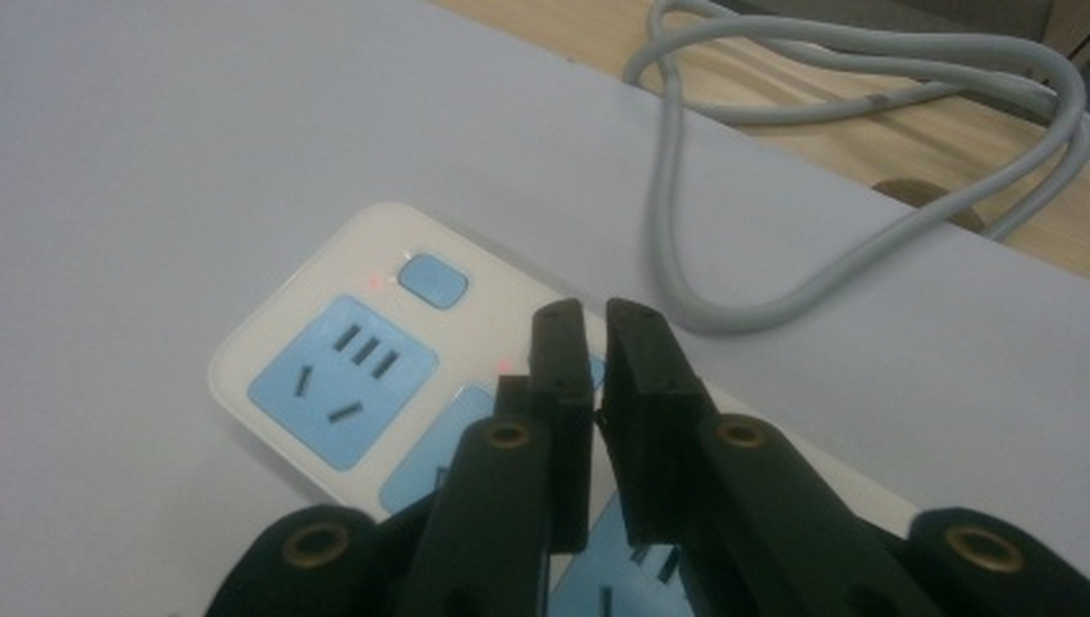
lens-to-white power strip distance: 0.134 meters
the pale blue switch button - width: 0.011 meters
